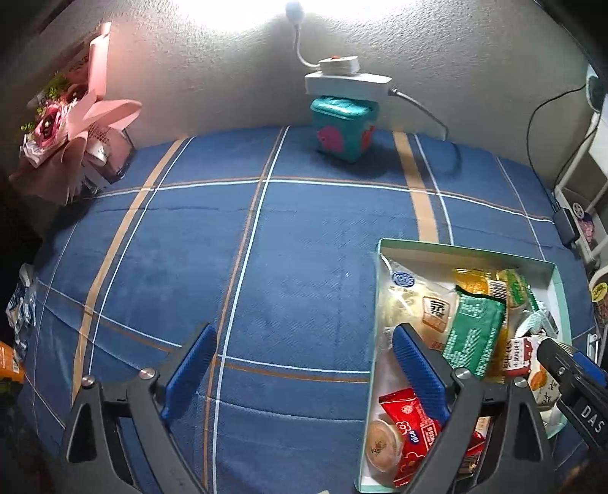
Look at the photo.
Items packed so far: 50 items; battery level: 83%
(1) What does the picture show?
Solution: A two-fingered gripper is over a table with a blue checked cloth, a box of packaged snacks, a small teal container and a wrapped pink bouquet.
(2) How far back is pixel (300, 120) relative to pixel (453, 174), as seen by the camera? I need it in mm. Return JSON.
Solution: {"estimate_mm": 69}
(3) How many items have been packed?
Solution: So far, 50 items have been packed.
(4) Tell me if pixel (392, 70) is beyond 600 mm from the camera. Return JSON.
Solution: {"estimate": false}
(5) Depth estimate for the teal box at pixel (342, 127), please. I need it in mm. Return JSON.
Solution: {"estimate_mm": 265}
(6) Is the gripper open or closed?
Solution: The gripper is open.
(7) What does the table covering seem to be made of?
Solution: Woven fabric
(8) For pixel (184, 127) and the blue checked cloth at pixel (304, 247), how much farther from the camera is the first? I need it in mm. Return JSON.
Solution: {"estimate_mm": 129}
